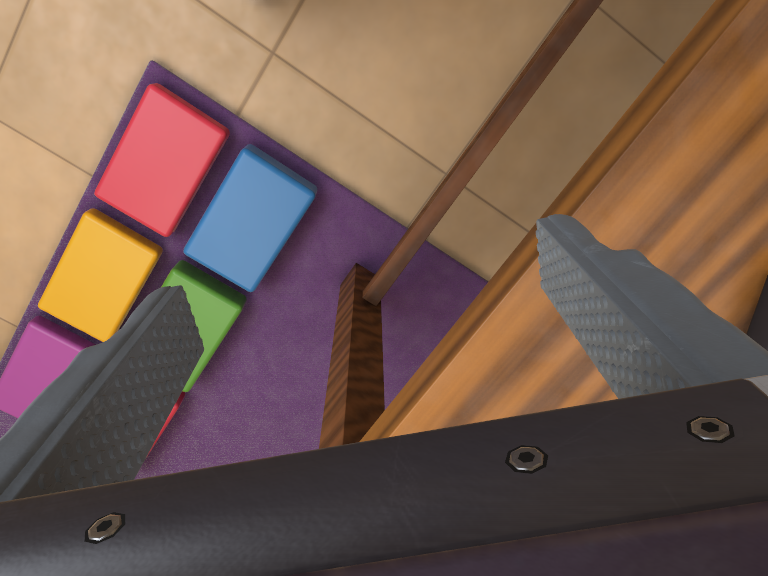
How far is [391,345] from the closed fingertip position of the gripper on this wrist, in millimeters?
1290

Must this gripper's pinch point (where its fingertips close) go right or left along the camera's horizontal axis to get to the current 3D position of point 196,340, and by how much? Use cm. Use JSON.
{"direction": "left", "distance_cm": 5.3}

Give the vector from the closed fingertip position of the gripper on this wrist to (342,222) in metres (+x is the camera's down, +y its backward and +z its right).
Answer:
(-0.150, -1.156, -0.089)

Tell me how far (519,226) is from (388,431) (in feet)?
2.743

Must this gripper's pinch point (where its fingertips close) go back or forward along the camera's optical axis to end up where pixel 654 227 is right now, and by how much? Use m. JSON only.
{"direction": "forward", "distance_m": 0.375}

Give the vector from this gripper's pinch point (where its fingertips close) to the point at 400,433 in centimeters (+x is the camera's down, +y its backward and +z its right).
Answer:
(16.1, -46.2, 2.5)

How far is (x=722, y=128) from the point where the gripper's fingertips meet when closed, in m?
0.482

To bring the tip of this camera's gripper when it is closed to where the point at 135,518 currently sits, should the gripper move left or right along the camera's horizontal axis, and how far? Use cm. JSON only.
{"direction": "left", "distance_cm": 2.3}

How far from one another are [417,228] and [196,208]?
0.524 metres

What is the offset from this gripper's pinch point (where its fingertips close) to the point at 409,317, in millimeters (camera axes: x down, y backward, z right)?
(73, -1252, 69)

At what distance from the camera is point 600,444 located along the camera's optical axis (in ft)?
0.220

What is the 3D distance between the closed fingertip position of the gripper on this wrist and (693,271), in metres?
0.502

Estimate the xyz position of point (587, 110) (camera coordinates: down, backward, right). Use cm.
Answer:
(-38.6, -127.3, 44.2)

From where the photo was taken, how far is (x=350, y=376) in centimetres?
91.4

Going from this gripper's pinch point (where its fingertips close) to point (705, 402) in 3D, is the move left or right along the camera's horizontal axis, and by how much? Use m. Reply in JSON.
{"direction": "right", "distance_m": 0.045}

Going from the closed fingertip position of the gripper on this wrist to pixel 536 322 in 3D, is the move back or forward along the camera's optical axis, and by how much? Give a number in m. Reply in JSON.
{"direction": "forward", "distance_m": 0.412}

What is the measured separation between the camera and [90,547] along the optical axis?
6.7 cm

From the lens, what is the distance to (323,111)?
126.3cm

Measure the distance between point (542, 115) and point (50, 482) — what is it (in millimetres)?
1304

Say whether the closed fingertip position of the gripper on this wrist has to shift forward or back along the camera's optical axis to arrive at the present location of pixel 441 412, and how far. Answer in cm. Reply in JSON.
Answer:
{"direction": "forward", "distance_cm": 45.2}
